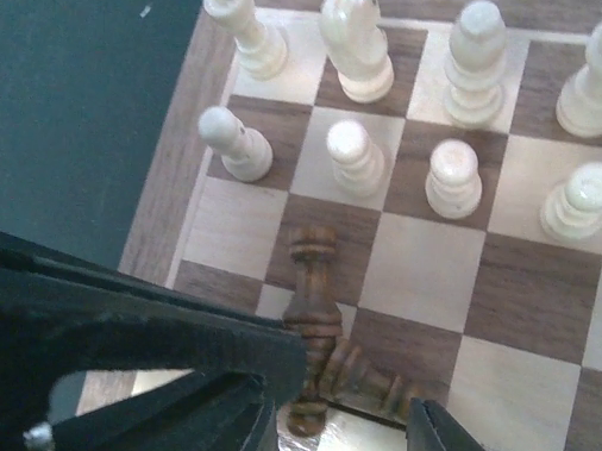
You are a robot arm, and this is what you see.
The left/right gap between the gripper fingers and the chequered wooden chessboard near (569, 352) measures 6.0 centimeters to the right.
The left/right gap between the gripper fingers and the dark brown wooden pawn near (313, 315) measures 0.7 centimeters to the left.
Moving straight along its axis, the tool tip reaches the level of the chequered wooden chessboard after 2.8 centimeters.
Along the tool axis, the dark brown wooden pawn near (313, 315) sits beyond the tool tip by 3.5 centimeters.
